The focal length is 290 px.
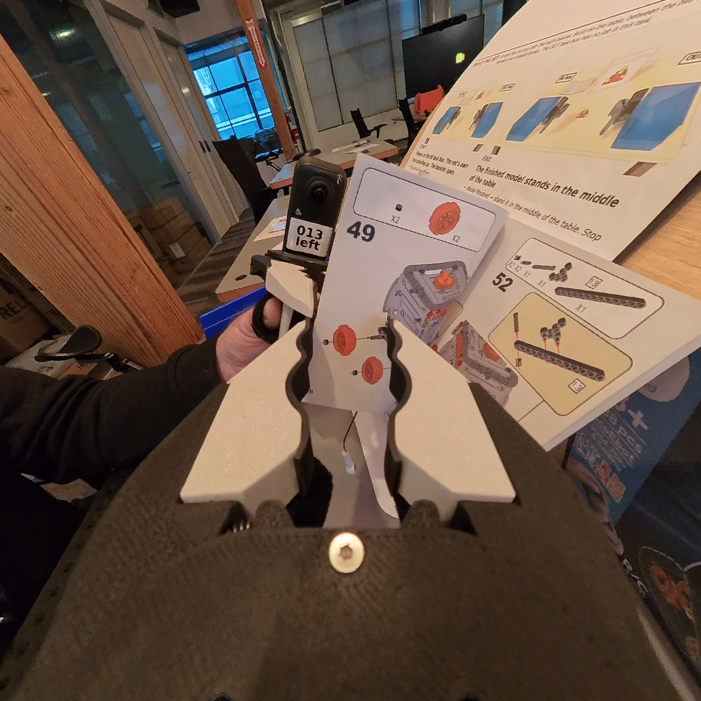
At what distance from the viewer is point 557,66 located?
0.182 metres

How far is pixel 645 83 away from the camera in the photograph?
13.0cm

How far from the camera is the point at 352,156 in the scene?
67.72 inches

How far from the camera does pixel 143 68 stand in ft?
11.418

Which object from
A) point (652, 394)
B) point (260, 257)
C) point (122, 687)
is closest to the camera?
point (122, 687)

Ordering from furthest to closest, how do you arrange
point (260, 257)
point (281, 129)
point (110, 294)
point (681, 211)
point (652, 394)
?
point (281, 129), point (110, 294), point (260, 257), point (652, 394), point (681, 211)

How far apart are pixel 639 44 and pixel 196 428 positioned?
252 millimetres

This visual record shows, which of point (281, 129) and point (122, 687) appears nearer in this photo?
point (122, 687)

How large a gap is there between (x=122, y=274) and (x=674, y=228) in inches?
33.73

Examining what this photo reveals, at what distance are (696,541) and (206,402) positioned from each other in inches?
9.92

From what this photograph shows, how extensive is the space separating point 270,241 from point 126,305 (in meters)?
0.539

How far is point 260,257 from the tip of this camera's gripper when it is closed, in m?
0.114

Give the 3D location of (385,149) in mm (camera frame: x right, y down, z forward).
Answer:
(199, -1143, 1675)

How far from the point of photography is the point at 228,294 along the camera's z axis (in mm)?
793

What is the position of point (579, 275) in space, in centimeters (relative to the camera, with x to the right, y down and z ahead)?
(9.8, -3.2, 12.5)

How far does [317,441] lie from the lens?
399 millimetres

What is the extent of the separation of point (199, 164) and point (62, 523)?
17.388ft

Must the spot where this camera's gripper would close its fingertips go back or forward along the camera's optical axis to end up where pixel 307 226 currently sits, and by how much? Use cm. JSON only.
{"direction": "forward", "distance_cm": 12.0}

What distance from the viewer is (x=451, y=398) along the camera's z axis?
0.285 ft

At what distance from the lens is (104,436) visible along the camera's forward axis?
0.374 metres

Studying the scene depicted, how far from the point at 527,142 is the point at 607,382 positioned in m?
0.159

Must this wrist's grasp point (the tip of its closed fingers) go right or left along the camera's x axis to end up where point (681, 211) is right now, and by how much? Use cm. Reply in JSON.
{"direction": "right", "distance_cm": 11.9}

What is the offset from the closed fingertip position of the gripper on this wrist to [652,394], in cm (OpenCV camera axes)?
(16.4, 3.9, 0.8)

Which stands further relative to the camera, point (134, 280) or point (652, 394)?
point (134, 280)

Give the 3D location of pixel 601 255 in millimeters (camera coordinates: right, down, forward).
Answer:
(106, -40, 124)

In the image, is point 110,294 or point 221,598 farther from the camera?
point 110,294

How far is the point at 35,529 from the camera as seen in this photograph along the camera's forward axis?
1.150 ft
